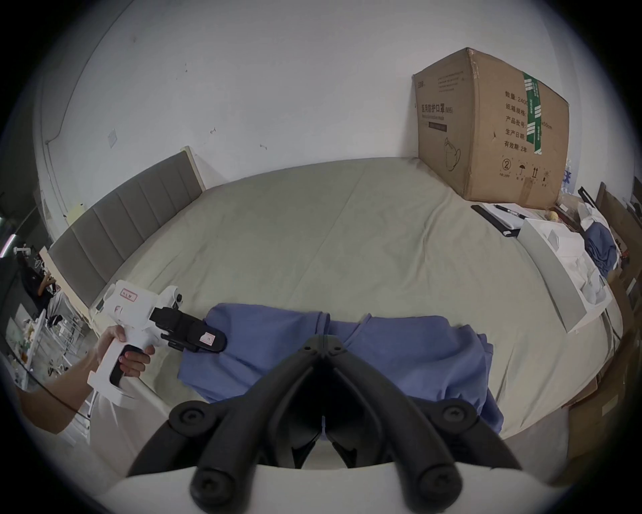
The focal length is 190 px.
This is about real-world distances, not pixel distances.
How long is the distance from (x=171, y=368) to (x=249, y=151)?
122.1 cm

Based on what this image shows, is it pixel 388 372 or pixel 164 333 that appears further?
pixel 164 333

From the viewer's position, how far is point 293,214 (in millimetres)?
551

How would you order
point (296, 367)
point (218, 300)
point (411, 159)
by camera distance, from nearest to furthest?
point (296, 367) → point (218, 300) → point (411, 159)

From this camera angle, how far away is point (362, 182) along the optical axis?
66.3 centimetres

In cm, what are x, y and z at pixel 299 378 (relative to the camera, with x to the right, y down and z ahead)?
(-0.9, 5.0, 6.9)

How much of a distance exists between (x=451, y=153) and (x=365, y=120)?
555 mm

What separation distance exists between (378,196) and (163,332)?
621mm

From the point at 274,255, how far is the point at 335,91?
0.97 metres

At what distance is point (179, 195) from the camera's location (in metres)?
0.99

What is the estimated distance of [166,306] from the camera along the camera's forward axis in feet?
0.79

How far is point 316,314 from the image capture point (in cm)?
26.7

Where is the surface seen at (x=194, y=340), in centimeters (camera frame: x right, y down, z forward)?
(-18.5, 12.2, 22.2)

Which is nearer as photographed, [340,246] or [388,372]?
[388,372]

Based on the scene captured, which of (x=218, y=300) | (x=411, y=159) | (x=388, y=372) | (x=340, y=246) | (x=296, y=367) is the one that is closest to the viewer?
(x=296, y=367)

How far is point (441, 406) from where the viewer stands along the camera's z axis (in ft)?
0.15

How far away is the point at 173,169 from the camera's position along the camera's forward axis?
3.031 feet

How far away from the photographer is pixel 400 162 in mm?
837

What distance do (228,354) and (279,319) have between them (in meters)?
0.10

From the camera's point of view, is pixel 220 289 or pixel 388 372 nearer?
pixel 388 372

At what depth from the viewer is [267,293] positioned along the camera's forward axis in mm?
331

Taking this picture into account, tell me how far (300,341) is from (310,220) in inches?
13.39

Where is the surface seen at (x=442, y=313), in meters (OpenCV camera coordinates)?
(0.183, 0.084, 0.241)
